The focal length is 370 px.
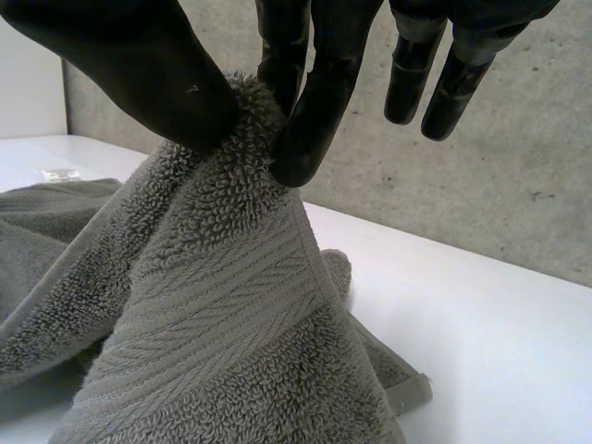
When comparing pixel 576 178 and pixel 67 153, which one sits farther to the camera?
pixel 67 153

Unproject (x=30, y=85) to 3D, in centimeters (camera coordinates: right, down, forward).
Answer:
(-56.7, -28.9, 78.2)

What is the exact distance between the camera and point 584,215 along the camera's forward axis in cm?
48.1

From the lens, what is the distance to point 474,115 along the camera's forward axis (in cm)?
50.5

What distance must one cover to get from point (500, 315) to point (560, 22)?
36.0 cm

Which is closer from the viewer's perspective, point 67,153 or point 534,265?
point 534,265

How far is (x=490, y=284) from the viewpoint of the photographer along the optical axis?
472 millimetres

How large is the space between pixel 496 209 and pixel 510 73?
0.18m

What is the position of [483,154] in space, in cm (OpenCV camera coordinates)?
(27.1, -9.2, 51.5)

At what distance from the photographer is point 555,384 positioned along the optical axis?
319mm

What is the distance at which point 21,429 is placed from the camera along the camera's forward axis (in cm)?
21.0

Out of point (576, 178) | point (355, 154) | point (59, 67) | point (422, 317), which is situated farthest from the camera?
point (59, 67)

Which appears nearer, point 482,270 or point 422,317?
point 422,317

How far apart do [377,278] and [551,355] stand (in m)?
0.19

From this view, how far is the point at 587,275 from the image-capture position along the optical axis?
0.50 metres

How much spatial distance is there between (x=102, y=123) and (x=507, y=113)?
0.82 metres

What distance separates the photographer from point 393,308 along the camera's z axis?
39.5 cm

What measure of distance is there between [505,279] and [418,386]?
0.999 feet

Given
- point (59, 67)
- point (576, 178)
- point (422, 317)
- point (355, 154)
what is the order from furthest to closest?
point (59, 67) > point (355, 154) > point (576, 178) > point (422, 317)

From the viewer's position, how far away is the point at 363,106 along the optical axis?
0.57m

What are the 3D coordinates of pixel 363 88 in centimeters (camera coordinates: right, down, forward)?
(11.0, -20.2, 56.2)

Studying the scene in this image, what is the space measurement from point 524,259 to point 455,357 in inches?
10.87

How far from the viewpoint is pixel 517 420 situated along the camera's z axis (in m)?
0.28
